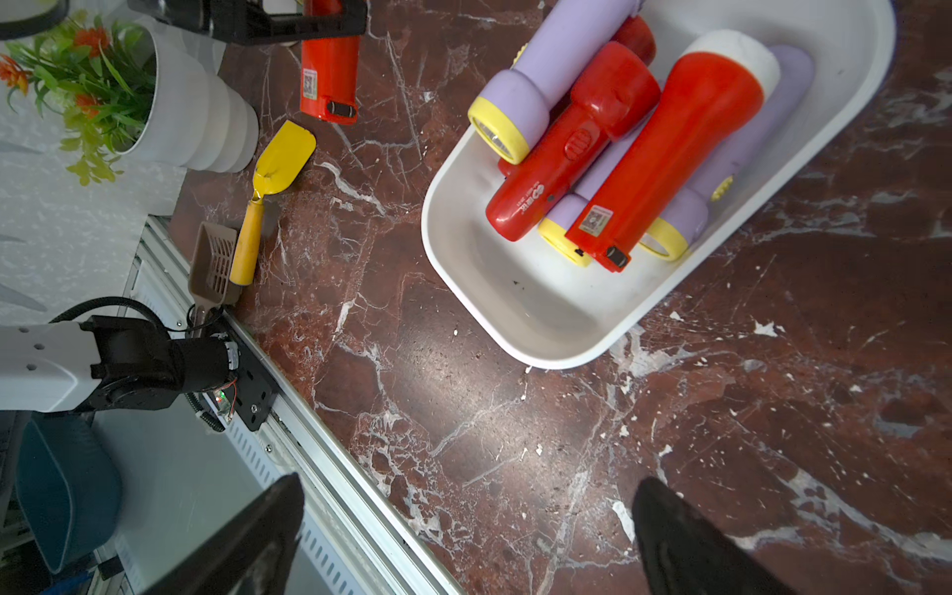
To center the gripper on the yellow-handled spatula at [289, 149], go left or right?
Left.
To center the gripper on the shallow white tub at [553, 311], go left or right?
Right.
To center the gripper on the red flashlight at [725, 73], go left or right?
Right.
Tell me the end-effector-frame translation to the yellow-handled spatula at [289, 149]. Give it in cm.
Left 21.0 cm / up 5.8 cm / forward 36.2 cm.
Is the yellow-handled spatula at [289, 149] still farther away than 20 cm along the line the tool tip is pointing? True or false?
True.
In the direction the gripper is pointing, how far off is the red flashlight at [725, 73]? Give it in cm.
Approx. 12.9 cm.
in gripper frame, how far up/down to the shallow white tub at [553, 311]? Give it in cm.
Down 4.2 cm.
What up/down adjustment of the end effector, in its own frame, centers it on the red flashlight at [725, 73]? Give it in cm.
Up 10.7 cm.
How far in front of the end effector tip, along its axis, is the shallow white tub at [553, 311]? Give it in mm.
Approx. 178 mm.
